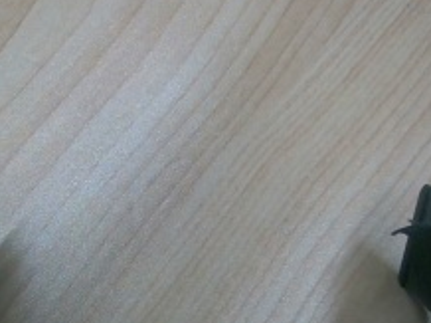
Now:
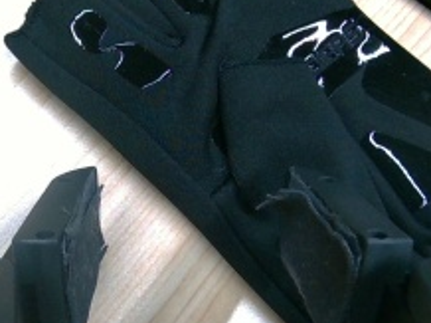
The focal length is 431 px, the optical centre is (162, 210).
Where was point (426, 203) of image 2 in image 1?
out of view
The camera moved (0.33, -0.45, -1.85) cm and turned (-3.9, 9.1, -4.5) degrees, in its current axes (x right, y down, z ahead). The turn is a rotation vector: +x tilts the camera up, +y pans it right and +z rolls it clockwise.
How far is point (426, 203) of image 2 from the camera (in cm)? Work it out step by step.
In image 1: out of view, so can't triangulate
Depth ≈ 11.9 cm
